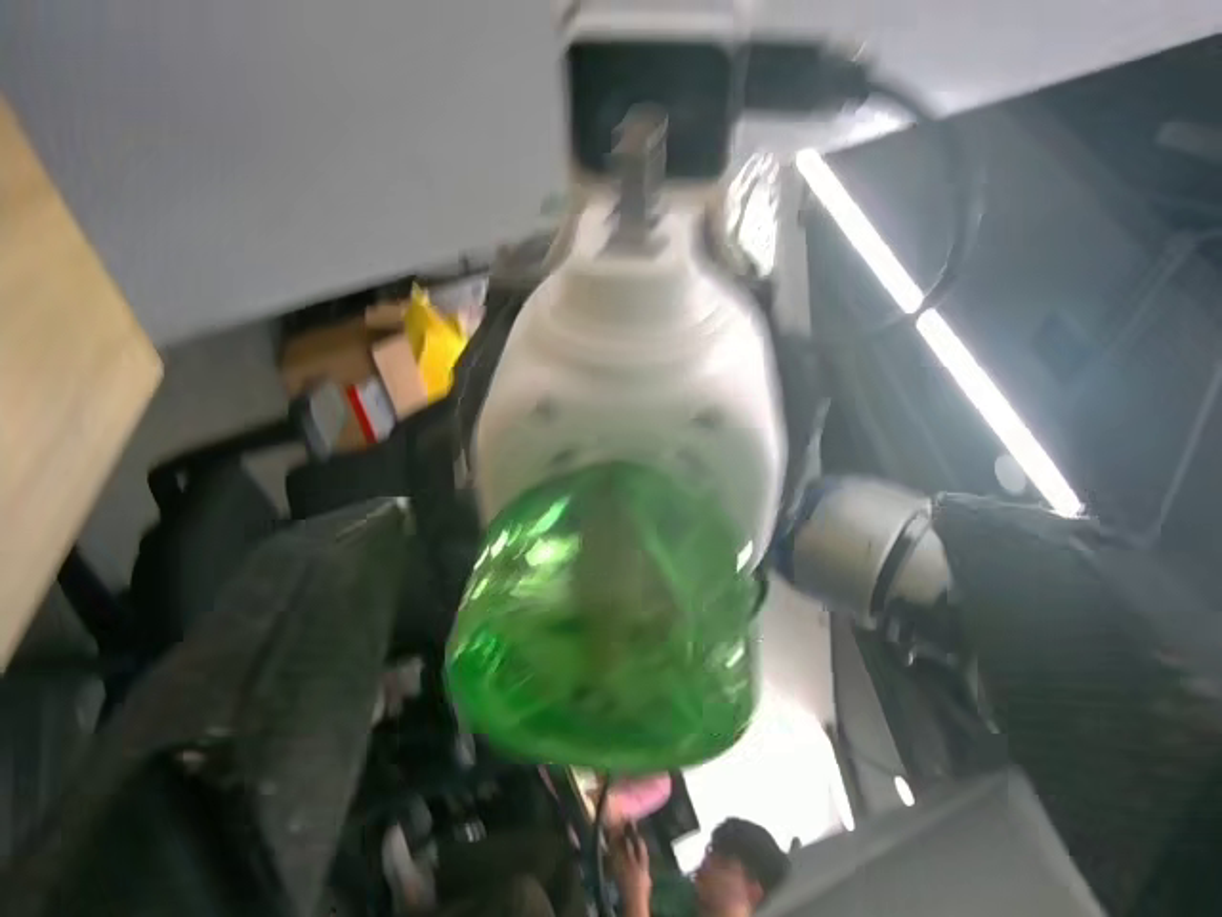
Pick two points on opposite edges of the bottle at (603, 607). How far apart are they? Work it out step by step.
Real size ≈ 3.8 cm
Edge pixels: (597, 769), (610, 464)
Apparent size = √((610 − 597)² + (769 − 464)²) = 305 px
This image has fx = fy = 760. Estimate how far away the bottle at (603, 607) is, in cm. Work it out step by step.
Distance from the camera = focal length × real size ÷ apparent size = 760 × 3.8 ÷ 305 = 9.5 cm
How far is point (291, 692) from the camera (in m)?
0.07
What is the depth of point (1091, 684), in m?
0.07
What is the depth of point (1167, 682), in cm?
6.4
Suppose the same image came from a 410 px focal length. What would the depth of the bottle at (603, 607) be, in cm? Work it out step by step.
Distance from the camera = focal length × real size ÷ apparent size = 410 × 3.8 ÷ 305 = 5.1 cm
